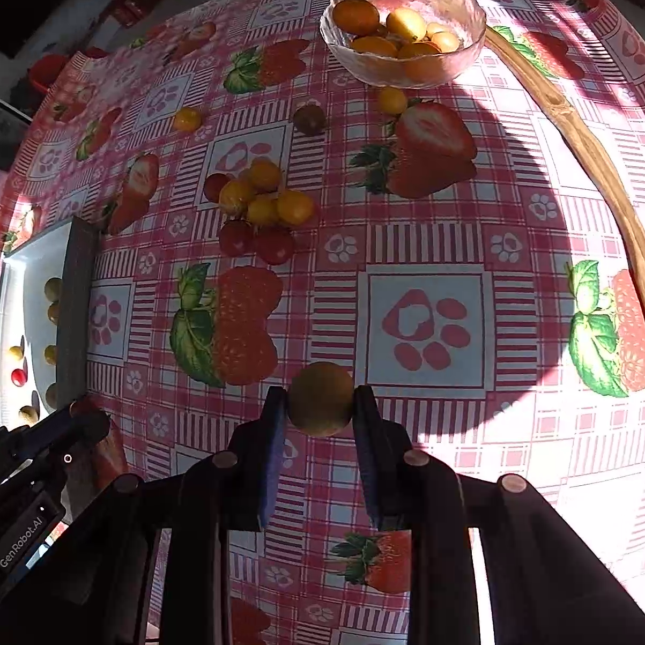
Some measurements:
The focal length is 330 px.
- Suppose you skip the round brown-green fruit at <321, 389> except when it is nearer the camera than the yellow tomato at <294, 205>. Do you skip the round brown-green fruit at <321, 389>?
= no
- Suppose a depth sensor read the round brown-green fruit at <321, 389> as exactly as far away as the yellow tomato at <294, 205>, and the reading for the yellow tomato at <294, 205> was accurate. Was the reading for the round brown-green fruit at <321, 389> too high or too low?
= too high
- Turn the image upside down: which of the round brown-green fruit at <321, 389> or the yellow tomato at <294, 205> would now appear lower?
= the yellow tomato
